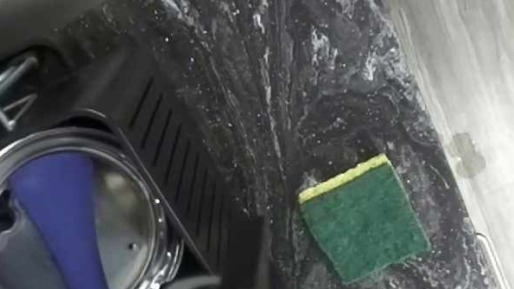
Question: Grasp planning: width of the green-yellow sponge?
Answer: around 2.9 in

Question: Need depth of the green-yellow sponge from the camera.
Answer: around 18.0 in

